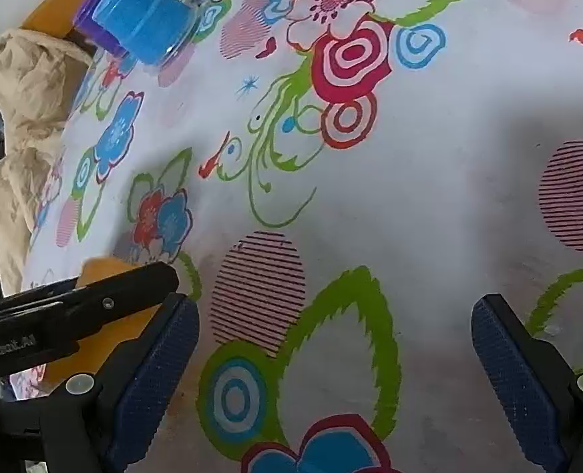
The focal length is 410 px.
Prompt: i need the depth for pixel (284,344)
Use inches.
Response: 6.6 in

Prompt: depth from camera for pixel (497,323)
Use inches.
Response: 3.7 in

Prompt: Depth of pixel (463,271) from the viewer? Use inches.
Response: 5.0 in

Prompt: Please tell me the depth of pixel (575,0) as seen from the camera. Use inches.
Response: 4.6 in

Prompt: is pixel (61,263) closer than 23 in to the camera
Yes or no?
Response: yes

